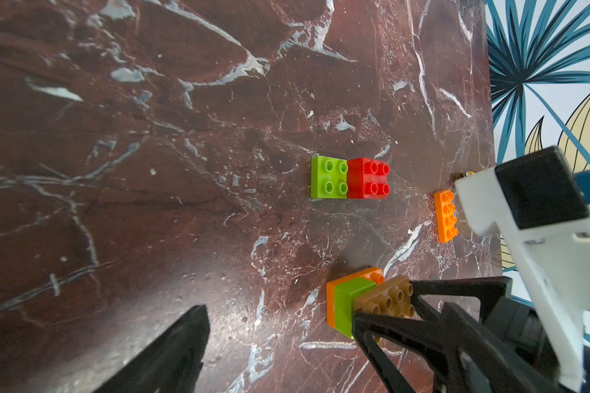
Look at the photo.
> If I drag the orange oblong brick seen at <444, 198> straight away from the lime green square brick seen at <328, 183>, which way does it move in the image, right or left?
right
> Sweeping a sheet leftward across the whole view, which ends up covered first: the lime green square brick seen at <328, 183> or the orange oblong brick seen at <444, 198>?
the orange oblong brick
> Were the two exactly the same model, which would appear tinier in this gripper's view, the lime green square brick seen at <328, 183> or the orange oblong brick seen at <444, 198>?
the orange oblong brick
